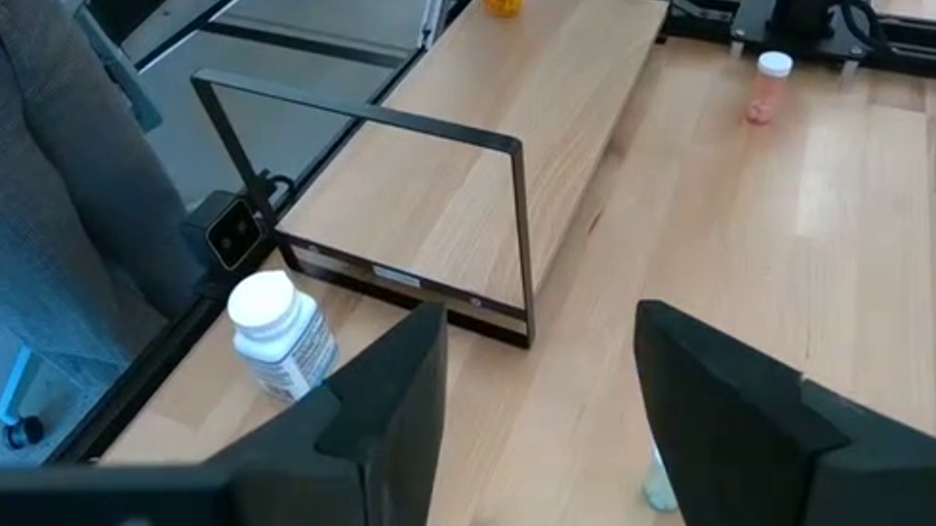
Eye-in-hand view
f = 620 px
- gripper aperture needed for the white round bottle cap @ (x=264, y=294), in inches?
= 1.5
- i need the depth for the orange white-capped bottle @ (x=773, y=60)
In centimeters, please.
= 52.4
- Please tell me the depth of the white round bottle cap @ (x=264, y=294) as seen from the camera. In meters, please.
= 0.363
